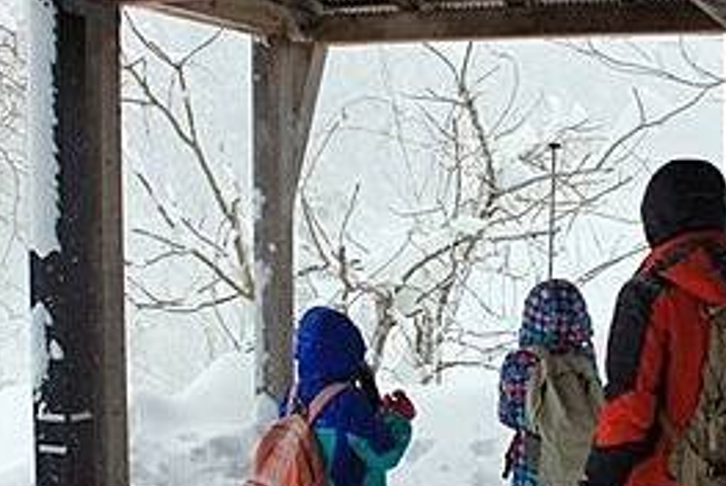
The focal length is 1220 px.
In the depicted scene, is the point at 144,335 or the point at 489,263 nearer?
the point at 489,263

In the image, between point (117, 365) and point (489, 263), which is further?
point (489, 263)

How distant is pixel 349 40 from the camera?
25.1 feet

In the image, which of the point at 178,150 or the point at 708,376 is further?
the point at 178,150

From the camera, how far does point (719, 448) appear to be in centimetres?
326

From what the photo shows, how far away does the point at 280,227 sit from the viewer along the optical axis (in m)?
7.50

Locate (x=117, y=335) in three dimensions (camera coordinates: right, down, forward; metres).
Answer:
(-1.07, 0.40, 5.31)

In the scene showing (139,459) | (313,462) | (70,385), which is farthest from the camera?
(139,459)

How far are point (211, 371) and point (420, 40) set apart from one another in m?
2.60

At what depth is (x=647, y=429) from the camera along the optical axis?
3.34 meters

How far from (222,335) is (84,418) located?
16482mm

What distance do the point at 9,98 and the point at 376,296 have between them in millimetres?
5077

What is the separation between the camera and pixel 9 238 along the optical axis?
17.0 metres

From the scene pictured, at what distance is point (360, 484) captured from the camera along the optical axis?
13.8ft

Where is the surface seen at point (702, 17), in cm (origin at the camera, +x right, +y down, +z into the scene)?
(186, -123, 683)

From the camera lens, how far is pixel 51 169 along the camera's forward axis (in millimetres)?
5047

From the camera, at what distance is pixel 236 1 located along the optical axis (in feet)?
22.9

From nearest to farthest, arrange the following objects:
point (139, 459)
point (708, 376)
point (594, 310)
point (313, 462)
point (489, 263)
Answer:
1. point (708, 376)
2. point (313, 462)
3. point (139, 459)
4. point (594, 310)
5. point (489, 263)

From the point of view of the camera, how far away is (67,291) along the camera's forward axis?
502 centimetres

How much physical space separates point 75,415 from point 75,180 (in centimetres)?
96

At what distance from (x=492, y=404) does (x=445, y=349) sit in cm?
953

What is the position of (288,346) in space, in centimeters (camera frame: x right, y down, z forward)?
(-46, 65, 756)

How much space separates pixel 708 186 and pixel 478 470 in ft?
12.7
